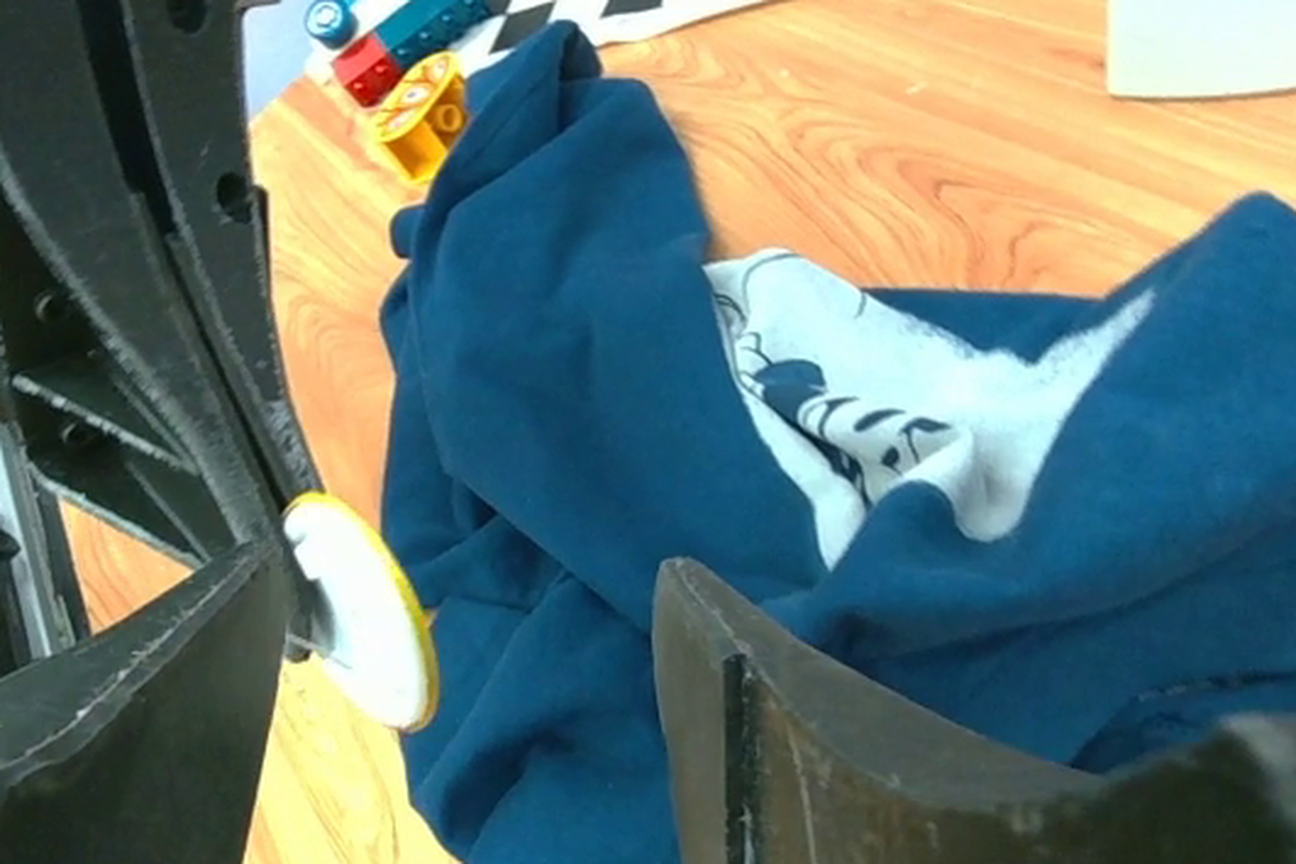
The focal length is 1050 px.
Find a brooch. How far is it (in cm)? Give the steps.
Pixel: (367, 608)
Endpoints: (300, 501), (419, 725)
Size in the image = sqrt((419 - 300)^2 + (725 - 501)^2) = 254 px
Physical size ≈ 4.2 cm
Distance = focal length * physical size / size in the image = 1050 * 4.2 / 254 = 17.4 cm
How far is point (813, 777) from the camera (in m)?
0.072
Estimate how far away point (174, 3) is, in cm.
18.1
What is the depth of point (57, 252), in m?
0.171
